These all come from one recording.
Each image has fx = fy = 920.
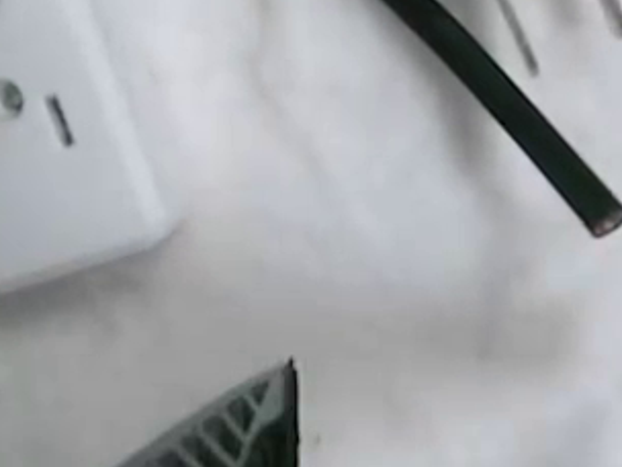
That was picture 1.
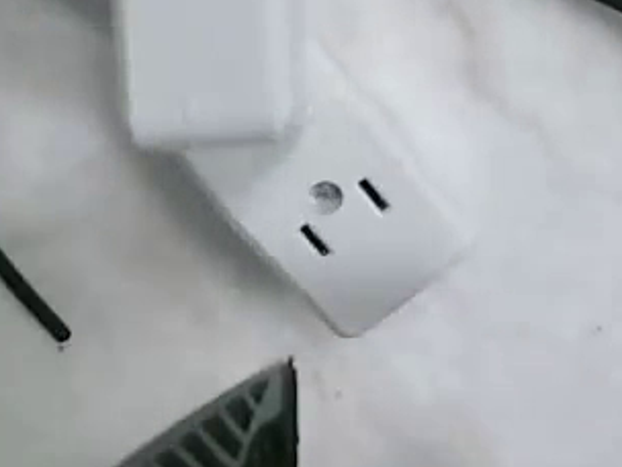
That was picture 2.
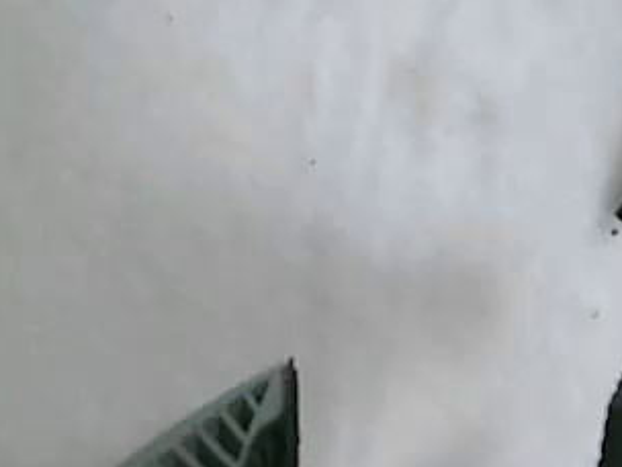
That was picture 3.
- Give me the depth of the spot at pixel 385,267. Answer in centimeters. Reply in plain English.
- Estimated at 15.5 cm.
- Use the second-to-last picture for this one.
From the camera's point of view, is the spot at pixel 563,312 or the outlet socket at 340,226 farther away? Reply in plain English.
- the spot at pixel 563,312
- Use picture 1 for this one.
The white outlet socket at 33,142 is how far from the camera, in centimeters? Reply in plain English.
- Roughly 12.5 cm from the viewpoint.
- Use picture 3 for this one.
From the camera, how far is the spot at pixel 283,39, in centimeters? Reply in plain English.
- I'd estimate 16.0 cm.
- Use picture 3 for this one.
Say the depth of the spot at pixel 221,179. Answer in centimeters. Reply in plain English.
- Approximately 16.4 cm.
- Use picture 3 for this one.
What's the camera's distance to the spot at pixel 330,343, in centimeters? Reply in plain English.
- Close to 15.9 cm.
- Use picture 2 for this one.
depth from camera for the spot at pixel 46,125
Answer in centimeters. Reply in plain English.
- Roughly 16.1 cm.
